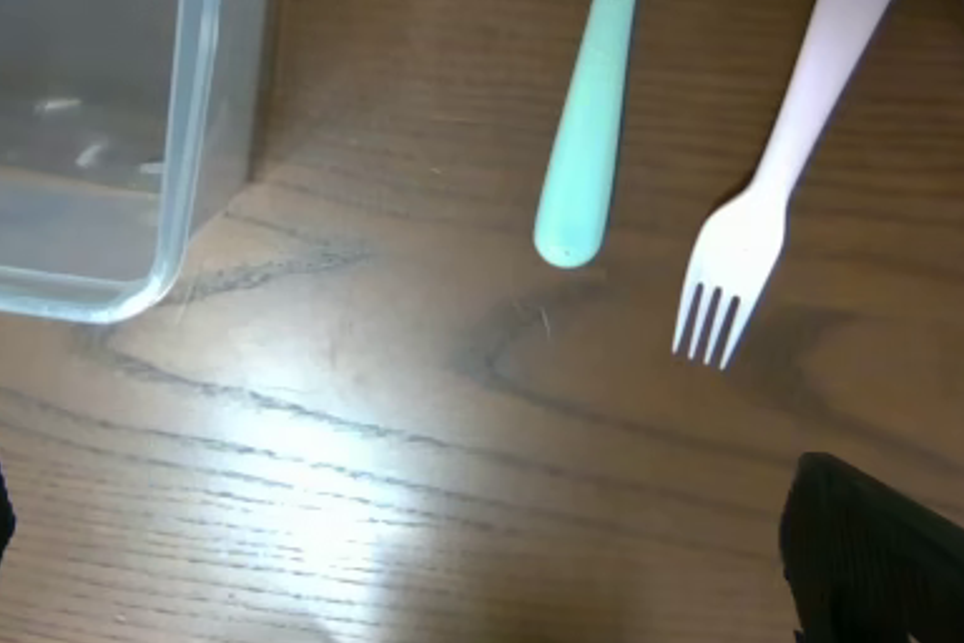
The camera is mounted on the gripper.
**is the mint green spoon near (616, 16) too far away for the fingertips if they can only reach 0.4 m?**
no

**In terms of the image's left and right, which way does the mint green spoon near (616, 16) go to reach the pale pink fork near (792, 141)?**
right

